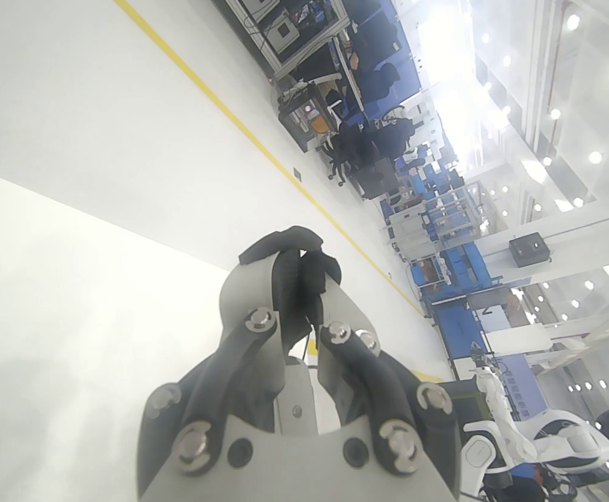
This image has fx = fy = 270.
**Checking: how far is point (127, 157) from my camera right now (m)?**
1.1

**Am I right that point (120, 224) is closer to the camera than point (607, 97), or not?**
Yes

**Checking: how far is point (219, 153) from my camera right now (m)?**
1.7

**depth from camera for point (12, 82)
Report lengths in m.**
0.9

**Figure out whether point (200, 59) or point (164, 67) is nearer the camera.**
point (164, 67)

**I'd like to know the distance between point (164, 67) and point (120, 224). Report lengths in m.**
1.1

